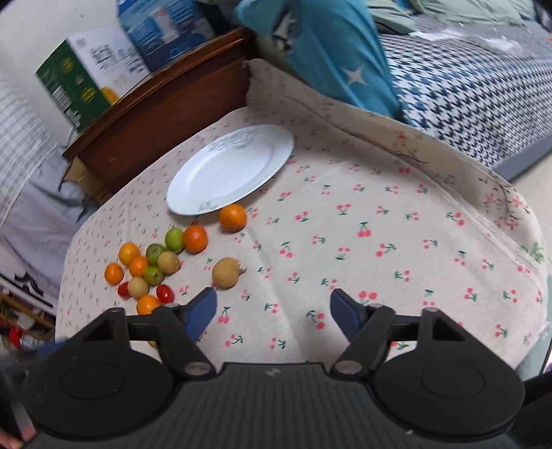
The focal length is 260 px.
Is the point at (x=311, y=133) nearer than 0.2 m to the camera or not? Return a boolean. false
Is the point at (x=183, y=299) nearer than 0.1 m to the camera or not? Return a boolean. false
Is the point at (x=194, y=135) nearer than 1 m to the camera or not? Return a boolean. true
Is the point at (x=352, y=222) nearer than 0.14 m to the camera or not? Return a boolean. false
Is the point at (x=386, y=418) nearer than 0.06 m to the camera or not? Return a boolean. true
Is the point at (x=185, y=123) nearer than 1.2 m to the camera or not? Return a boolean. true
